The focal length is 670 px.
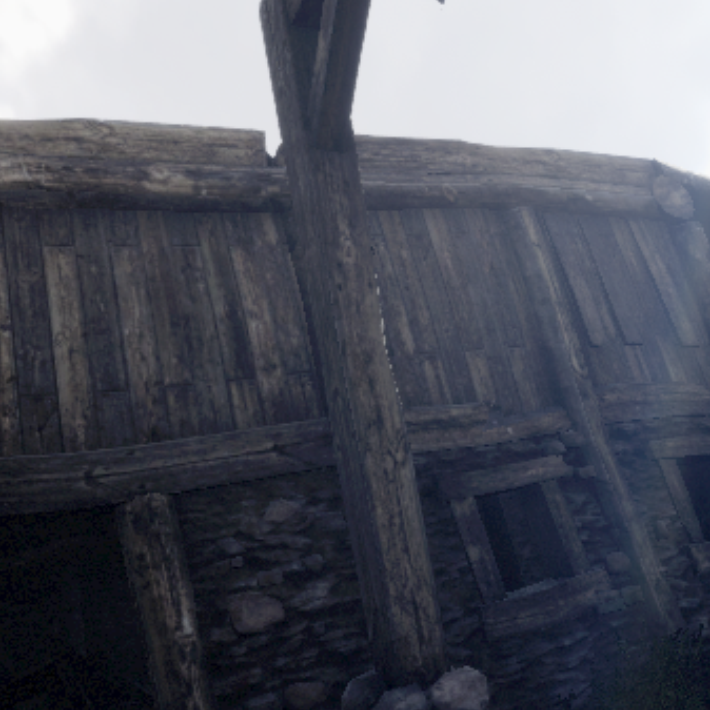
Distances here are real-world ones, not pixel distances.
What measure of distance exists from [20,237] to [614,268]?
5737 mm

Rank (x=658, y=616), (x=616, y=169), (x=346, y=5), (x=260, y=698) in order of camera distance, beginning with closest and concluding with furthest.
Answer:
(x=346, y=5), (x=260, y=698), (x=658, y=616), (x=616, y=169)

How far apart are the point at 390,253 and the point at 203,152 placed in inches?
73.1

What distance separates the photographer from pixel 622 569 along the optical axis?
19.1 feet

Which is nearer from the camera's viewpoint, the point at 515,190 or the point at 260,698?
the point at 260,698

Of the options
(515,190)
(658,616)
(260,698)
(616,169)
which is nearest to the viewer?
(260,698)

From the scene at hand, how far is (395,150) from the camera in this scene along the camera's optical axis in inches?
283

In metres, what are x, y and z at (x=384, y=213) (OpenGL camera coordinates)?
(0.33, 1.33, -6.87)

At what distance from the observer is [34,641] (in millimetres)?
12466

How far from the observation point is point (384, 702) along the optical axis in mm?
2869

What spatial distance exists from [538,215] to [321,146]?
14.7 ft

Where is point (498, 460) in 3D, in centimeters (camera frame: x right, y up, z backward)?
(134, -98, -606)

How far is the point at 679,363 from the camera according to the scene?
23.6ft

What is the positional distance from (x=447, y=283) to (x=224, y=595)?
358 cm

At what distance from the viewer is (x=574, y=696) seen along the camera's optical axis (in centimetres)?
521

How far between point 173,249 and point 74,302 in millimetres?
918

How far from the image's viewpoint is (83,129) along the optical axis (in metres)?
6.23

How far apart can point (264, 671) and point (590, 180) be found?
20.8 ft

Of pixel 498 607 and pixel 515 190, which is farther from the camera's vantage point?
pixel 515 190

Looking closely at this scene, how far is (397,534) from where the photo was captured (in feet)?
10.4

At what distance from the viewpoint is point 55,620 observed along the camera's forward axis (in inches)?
407

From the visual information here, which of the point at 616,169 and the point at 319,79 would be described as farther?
the point at 616,169

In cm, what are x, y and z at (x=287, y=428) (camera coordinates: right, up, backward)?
(-52, -62, -550)
